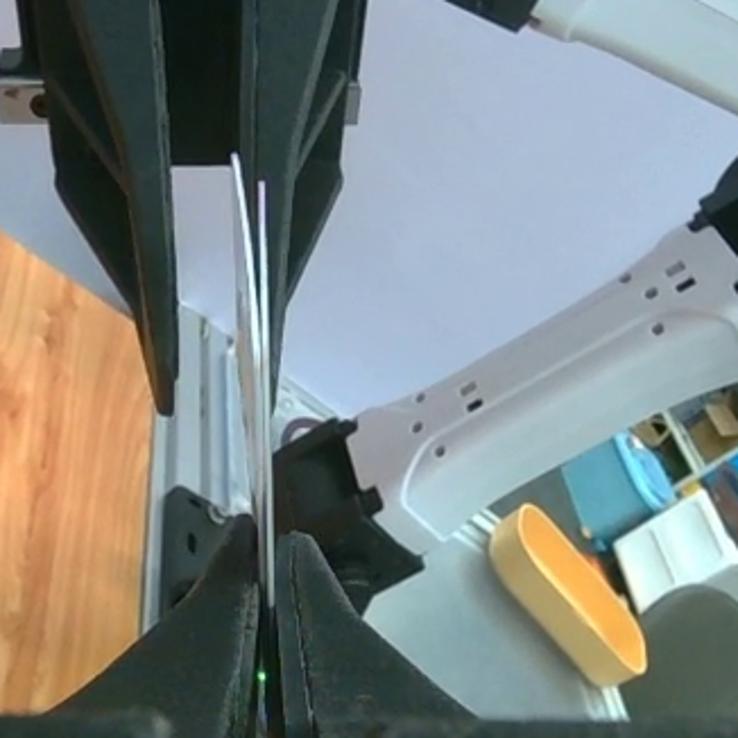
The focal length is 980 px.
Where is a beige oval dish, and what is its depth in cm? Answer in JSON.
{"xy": [555, 578], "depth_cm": 90.5}
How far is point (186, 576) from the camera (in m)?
0.571
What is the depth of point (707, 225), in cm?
43.0
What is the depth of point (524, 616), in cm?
90.8
